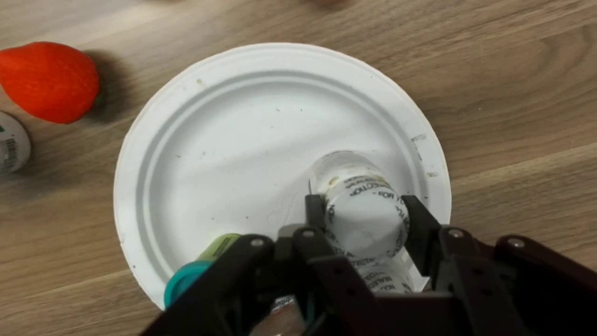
Camera-to-cap seen at (366, 224) range? -> 0.162 meters
Estimate how far from the lens the surface at (220, 177) is. -> 0.233 meters
I'd like to know the distance between the cap seen at (366, 224) and the surface at (325, 114). -> 0.085 meters
depth of the surface at (260, 147) -> 0.226 meters
Which lies at a shorter distance from the camera: the surface at (500, 147) or the surface at (362, 190)? -> the surface at (362, 190)
what is distance of the surface at (203, 36) to the camera -> 0.207 meters
